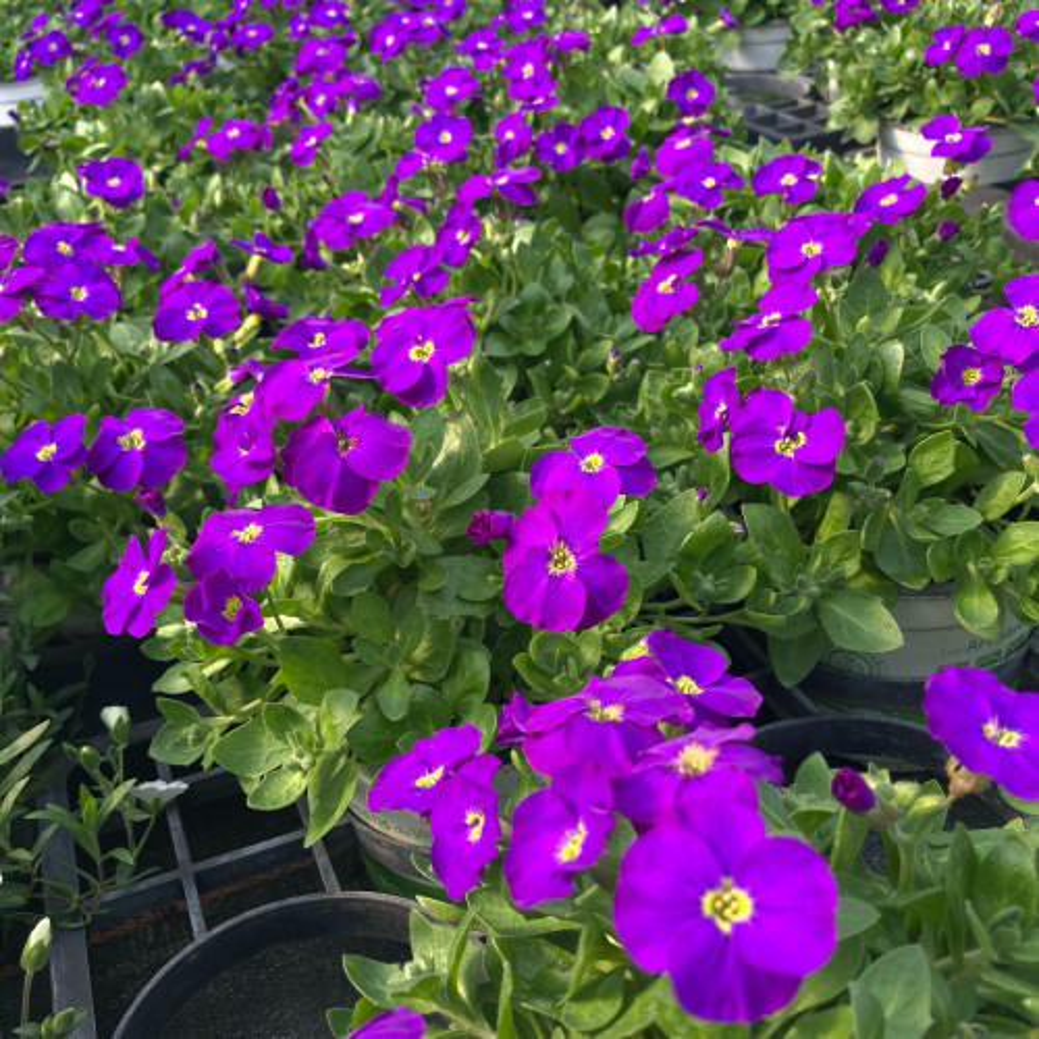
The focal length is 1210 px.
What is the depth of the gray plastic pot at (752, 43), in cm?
87.7
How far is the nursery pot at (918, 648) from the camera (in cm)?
33.4
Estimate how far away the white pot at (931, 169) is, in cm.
59.0
